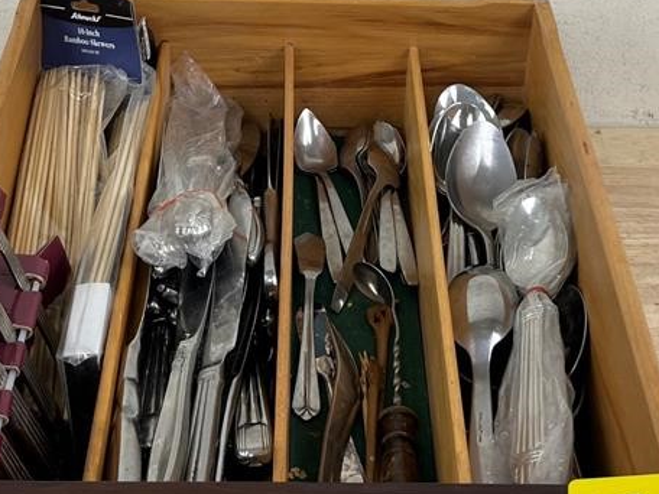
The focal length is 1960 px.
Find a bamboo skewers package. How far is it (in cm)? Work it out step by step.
Location: (104, 234)
Edges: (75, 360), (145, 83)
Apparent size = √((145 - 75)² + (360 - 83)²) = 286 px
Real size ≈ 17.3 cm
Depth = focal length × real size / apparent size = 1960 × 17.3 / 286 = 118.6 cm
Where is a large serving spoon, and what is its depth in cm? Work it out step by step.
Location: (480, 344)
Edges: (481, 267), (481, 483)
Apparent size = 483 - 267 = 216 px
Real size ≈ 13.1 cm
Depth = focal length × real size / apparent size = 1960 × 13.1 / 216 = 118.9 cm
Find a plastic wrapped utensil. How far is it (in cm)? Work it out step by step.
Location: (538, 334)
Edges: (538, 178), (538, 481)
Apparent size = 481 - 178 = 303 px
Real size ≈ 17.9 cm
Depth = focal length × real size / apparent size = 1960 × 17.9 / 303 = 115.8 cm
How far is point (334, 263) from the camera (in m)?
1.262
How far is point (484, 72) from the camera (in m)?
1.376
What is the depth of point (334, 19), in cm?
134.8
